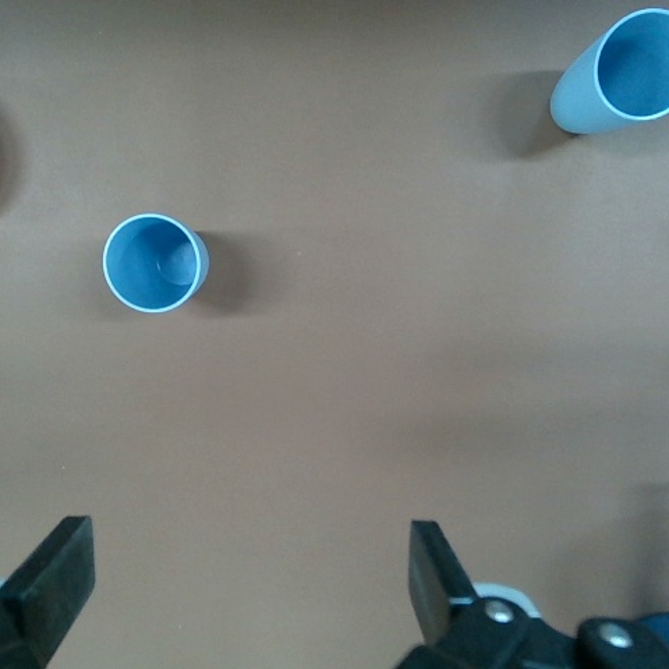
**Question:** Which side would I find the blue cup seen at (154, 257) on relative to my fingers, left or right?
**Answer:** left

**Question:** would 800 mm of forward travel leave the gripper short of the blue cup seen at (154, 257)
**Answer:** no

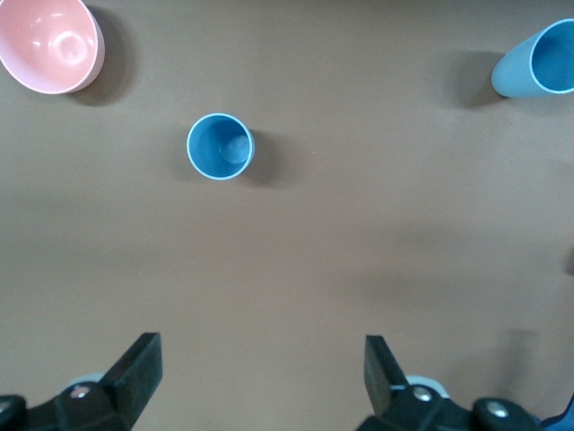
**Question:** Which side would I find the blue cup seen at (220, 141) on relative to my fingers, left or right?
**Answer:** left

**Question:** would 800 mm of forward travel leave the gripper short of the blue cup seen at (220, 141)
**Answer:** no

